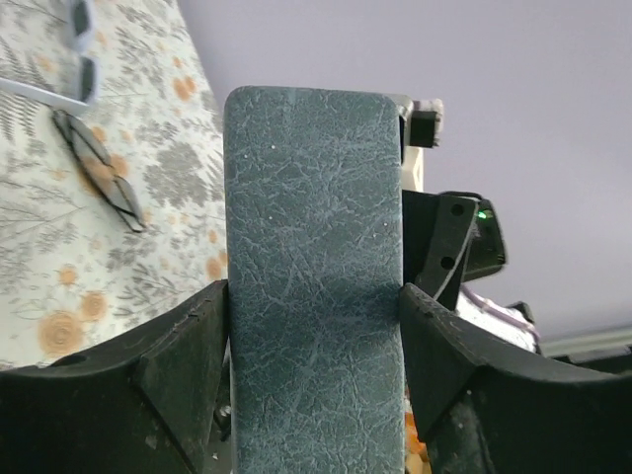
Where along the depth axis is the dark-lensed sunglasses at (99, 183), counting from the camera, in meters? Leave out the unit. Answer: 0.42
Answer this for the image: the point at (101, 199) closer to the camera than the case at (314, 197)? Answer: No.
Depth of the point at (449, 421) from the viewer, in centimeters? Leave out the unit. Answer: 9
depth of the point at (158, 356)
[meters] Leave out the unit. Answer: 0.08
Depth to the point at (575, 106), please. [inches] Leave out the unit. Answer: 26
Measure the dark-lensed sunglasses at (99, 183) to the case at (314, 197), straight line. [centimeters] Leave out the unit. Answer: 37
